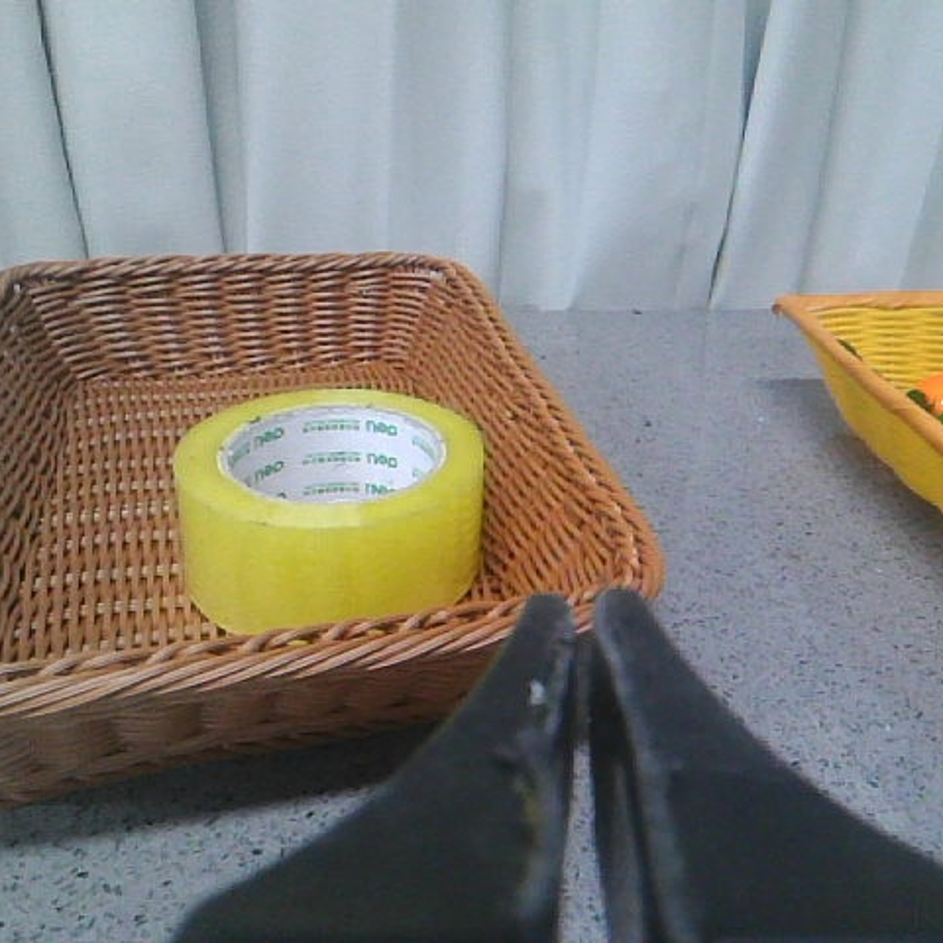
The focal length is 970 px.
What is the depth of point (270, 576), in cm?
31.6
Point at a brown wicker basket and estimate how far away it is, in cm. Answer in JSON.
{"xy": [93, 676], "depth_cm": 23.9}
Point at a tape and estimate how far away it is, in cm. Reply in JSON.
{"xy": [319, 470], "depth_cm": 39.6}
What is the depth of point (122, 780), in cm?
29.5
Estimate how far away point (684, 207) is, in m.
0.675
